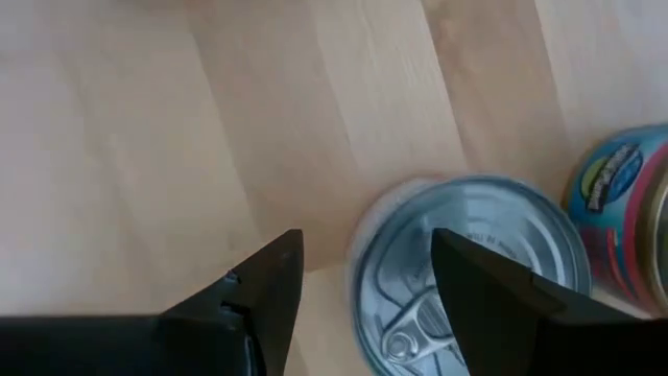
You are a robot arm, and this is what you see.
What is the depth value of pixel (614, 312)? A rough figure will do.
Around 59 mm.

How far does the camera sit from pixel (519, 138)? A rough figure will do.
Around 147 mm.

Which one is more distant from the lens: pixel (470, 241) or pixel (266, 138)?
Pixel (266, 138).

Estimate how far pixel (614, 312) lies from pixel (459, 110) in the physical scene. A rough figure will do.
Around 101 mm.

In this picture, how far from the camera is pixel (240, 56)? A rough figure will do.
Around 135 mm.

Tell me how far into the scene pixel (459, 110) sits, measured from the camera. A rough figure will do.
Around 144 mm.

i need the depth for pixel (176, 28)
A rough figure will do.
Around 132 mm.

